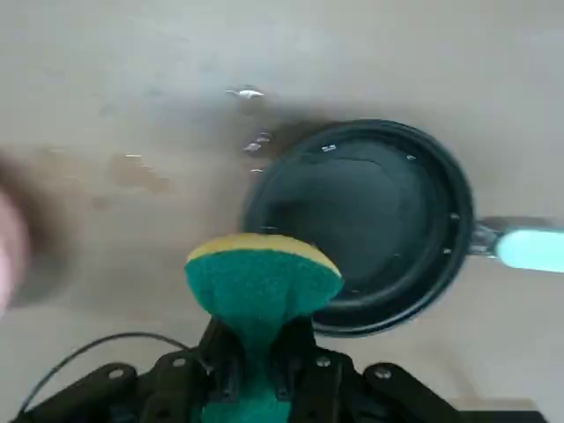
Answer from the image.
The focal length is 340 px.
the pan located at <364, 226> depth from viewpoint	0.262m
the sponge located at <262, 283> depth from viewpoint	0.125m
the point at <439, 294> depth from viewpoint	0.265m
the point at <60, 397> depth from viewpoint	0.087m
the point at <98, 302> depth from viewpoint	0.275m
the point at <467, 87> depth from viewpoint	0.231m
